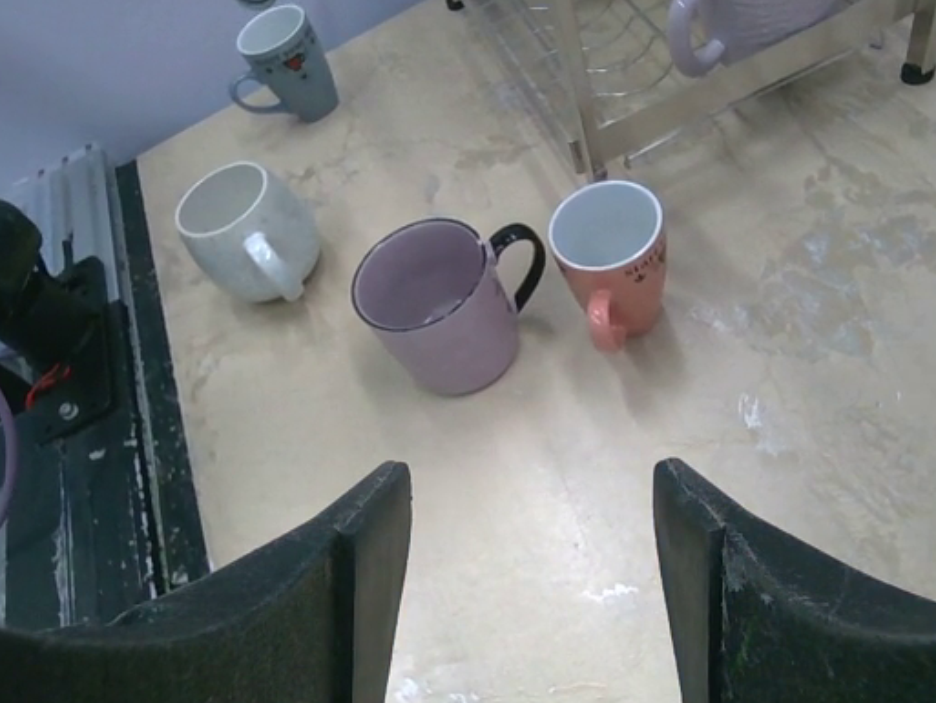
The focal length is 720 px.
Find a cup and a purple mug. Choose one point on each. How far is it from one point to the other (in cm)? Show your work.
Cup: pixel (606, 230), depth: about 44.9 cm
Purple mug: pixel (427, 291), depth: about 49.6 cm
Gap across the image: about 12.3 cm
Depth gap = 49.6 - 44.9 = 4.7 cm
Distance = sqrt(gap across the image^2 + depth gap^2) = sqrt(12.3^2 + 4.7^2) = 13.2 cm
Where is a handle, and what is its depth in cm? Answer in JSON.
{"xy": [513, 232], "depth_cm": 45.2}
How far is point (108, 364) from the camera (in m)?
0.593
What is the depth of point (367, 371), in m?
0.529
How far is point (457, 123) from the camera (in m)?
0.652
